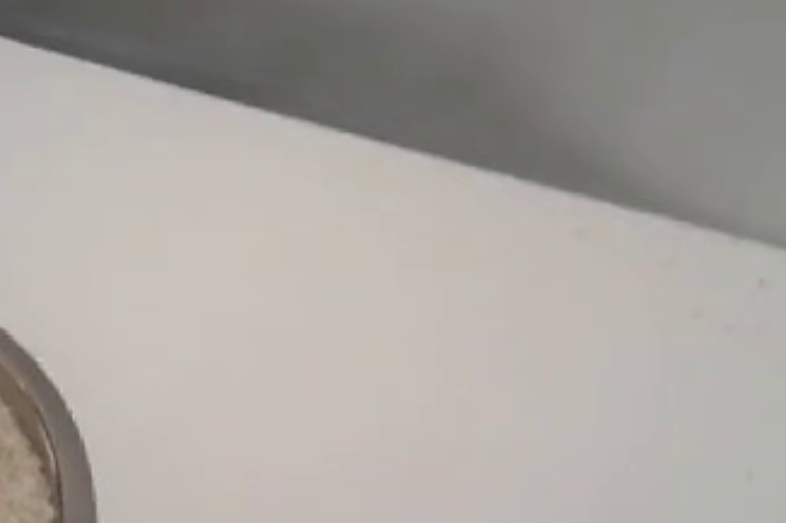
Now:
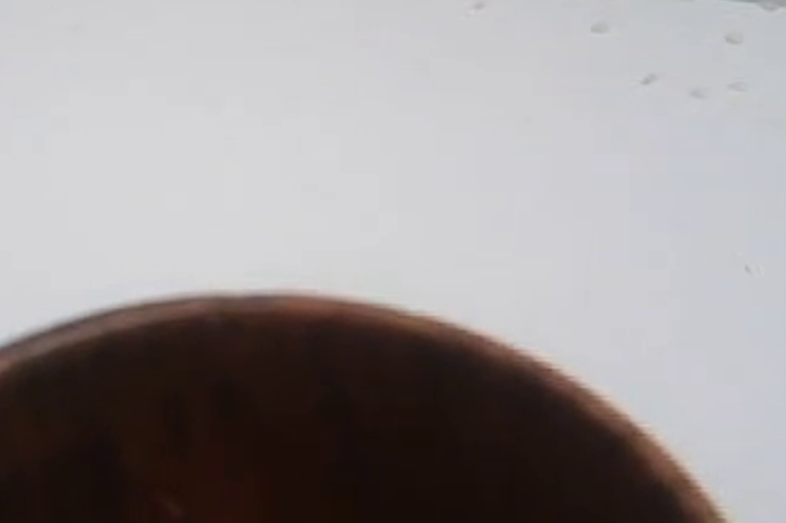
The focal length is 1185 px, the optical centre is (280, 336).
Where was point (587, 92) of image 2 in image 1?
[653, 321]
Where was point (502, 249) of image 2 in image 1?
[585, 448]
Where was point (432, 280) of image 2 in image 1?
[537, 468]
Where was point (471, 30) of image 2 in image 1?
[573, 256]
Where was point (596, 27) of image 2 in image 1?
[665, 262]
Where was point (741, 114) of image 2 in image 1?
[761, 351]
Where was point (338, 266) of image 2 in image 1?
[476, 451]
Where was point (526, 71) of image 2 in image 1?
[611, 298]
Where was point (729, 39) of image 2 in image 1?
[761, 281]
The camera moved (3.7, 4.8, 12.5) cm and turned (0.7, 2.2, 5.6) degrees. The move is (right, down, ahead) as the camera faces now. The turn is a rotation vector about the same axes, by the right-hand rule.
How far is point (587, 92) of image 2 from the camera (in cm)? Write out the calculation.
In image 1: (653, 321)
Lens distortion: small
With the camera's turn undone = (653, 321) rotated by (-0.7, -2.2, -5.6) degrees = (601, 302)
Shift in y = 302 - 92 = 210 px
Pixels from centre = 302 - 336 = -34 px
Depth = (focal length * move down - pixels from centre * move ahead) / shift = (1185 * 4.8 - (-34) * 12.5) / 210 = (5688 - (-425)) / 210 = 6113 / 210 = 29.1 cm
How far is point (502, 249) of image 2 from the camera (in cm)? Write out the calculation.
In image 1: (585, 448)
Lens distortion: small
With the camera's turn undone = (585, 448) rotated by (-0.7, -2.2, -5.6) degrees = (547, 434)
Shift in y = 434 - 249 = 185 px
Pixels from centre = 434 - 336 = 98 px
Depth = (focal length * move down - pixels from centre * move ahead) / shift = (1185 * 4.8 - 98 * 12.5) / 185 = (5688 - 1225) / 185 = 4463 / 185 = 24.1 cm
